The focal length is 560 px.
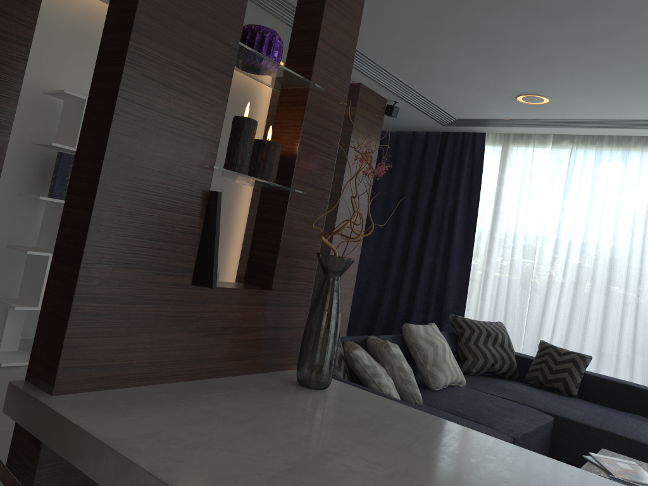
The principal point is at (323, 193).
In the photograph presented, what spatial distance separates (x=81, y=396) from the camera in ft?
3.47

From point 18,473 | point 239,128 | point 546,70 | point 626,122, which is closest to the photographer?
point 18,473

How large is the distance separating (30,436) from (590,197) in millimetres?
5080

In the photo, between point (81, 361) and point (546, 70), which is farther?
point (546, 70)

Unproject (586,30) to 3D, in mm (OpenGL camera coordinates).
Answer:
(1462, 907, -3109)

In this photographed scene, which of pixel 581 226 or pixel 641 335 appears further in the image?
pixel 581 226

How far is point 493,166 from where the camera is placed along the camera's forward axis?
19.0ft

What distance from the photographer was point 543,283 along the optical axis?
5.31 metres

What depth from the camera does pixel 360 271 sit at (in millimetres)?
6389

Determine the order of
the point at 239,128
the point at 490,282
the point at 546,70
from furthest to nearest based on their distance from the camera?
the point at 490,282 → the point at 546,70 → the point at 239,128

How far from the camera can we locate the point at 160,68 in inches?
45.4

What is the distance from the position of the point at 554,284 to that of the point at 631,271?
66 cm

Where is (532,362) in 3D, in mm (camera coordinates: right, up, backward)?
(1714, -1391, -4595)

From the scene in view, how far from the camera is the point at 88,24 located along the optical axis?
408 cm

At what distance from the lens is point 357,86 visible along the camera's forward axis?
4.86m

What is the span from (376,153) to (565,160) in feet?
6.08

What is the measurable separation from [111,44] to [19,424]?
2.44ft

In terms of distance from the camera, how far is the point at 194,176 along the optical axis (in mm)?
1248

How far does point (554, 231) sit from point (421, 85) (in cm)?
201

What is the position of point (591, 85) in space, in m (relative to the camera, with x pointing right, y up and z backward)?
(1.88, 0.76, -3.93)

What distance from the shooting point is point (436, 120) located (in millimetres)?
5626

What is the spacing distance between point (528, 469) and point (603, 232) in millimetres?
4496

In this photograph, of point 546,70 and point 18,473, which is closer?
point 18,473
